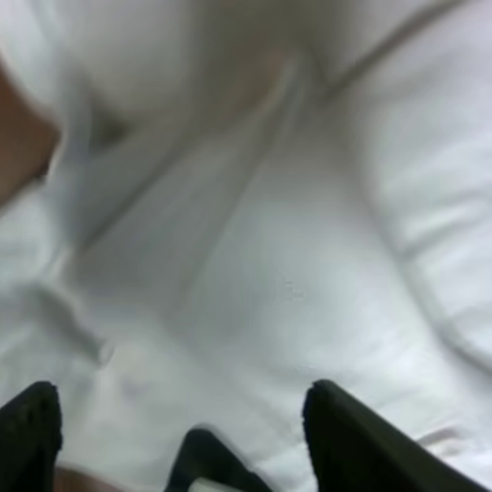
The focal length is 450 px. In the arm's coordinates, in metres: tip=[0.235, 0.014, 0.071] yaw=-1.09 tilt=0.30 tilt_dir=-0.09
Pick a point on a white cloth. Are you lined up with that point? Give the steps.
White cloth: at (185, 280)
Going straight down, the gripper lands at: (145, 289)
Error right in the picture ≈ 0.017 m
Error up in the picture ≈ 0.004 m
Picture right, in the arm's axes = (cos(yaw), sin(yaw)) = (cos(-1.09), sin(-1.09)) = (0.462, -0.887)
Picture up, in the arm's axes = (-sin(yaw), cos(yaw)) = (0.887, 0.462)
Move = error right × picture right + error up × picture up = 0.017 × (0.462, -0.887) + 0.004 × (0.887, 0.462) = (0.011, -0.013) m
Goal = tip + move = (0.235, 0.014) + (0.011, -0.013) = (0.246, 0.001) m
Distance to move = √(0.011² + (-0.013)²) = 0.017 m
Lined up (within 0.02 m)? 0.017 < 0.02, so yes
